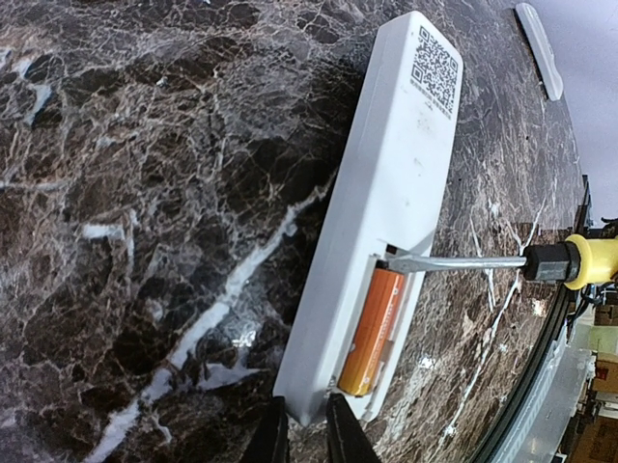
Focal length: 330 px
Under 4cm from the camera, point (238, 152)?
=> No.
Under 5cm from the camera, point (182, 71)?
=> No.
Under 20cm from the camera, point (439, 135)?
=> Yes.
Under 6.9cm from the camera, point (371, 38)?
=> No.
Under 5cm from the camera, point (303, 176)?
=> No.
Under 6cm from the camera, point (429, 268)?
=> No.
